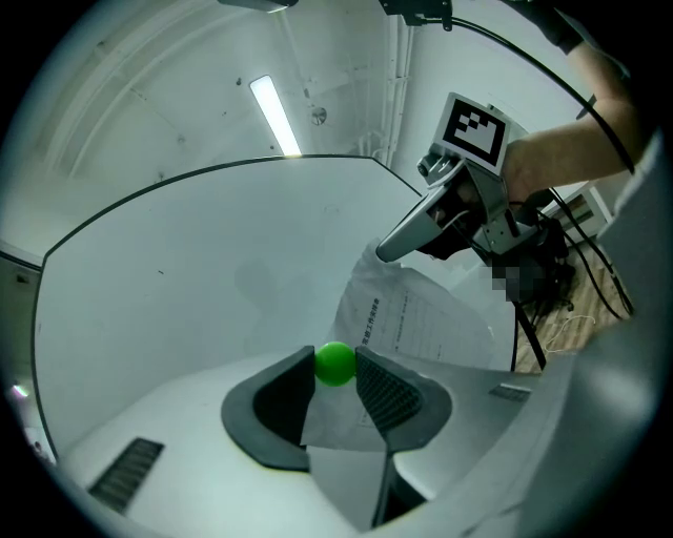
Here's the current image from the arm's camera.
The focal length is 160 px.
small green ball visible?
Answer:
Yes
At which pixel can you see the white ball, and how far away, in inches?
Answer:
There isn't a white ball in this view.
